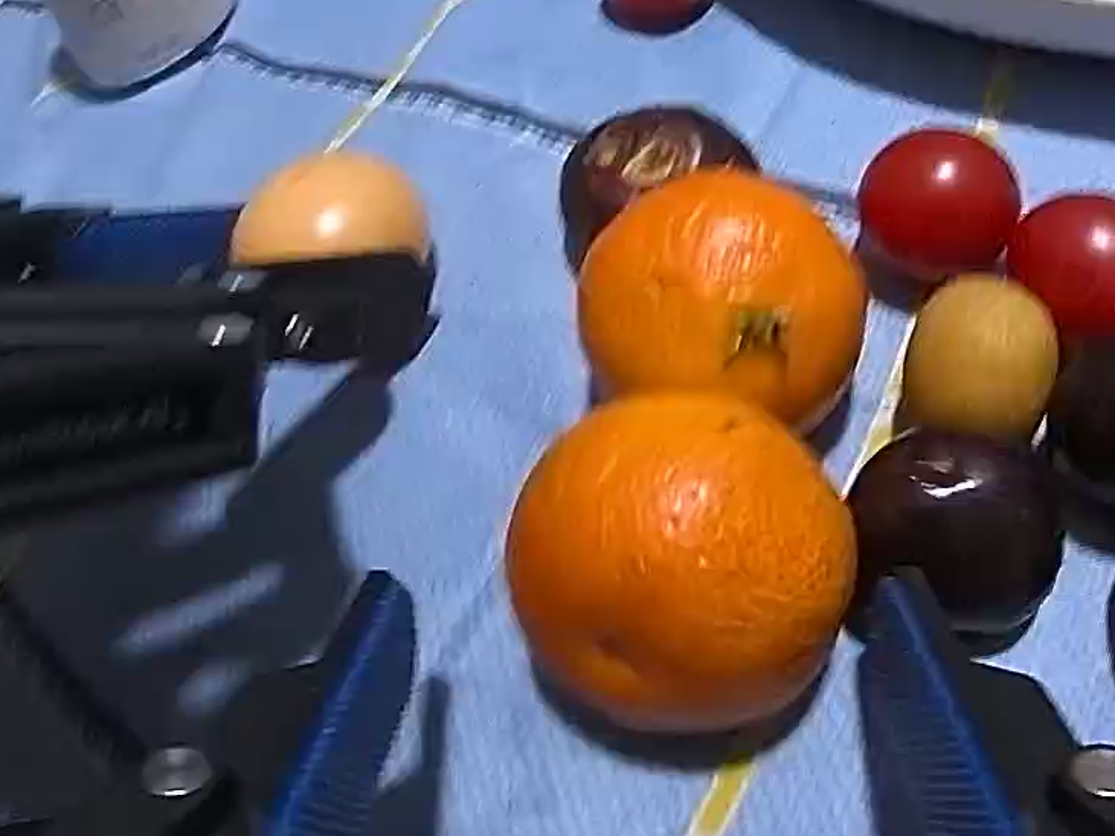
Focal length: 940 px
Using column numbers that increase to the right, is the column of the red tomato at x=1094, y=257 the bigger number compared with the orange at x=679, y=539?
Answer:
yes
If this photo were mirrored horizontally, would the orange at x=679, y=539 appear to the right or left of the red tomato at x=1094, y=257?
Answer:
right
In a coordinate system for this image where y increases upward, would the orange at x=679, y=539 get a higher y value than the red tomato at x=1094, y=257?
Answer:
no
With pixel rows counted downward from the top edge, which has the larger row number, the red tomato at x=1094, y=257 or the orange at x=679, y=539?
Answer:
the orange
